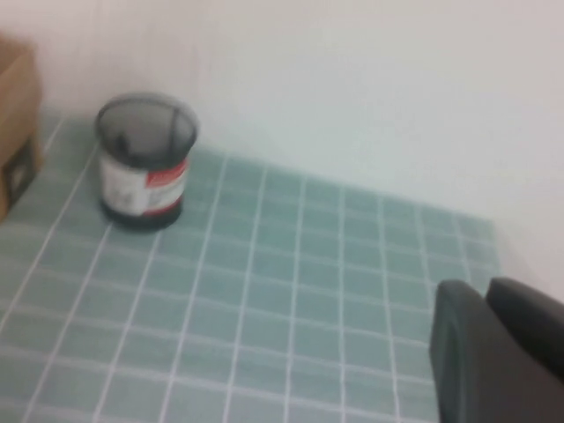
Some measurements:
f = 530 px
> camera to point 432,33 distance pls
54.3 centimeters
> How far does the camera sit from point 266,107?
61.6 centimeters
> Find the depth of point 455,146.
61.7 centimeters
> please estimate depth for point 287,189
67.2 centimeters
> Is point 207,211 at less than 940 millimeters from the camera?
Yep
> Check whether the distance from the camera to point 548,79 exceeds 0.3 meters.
Yep
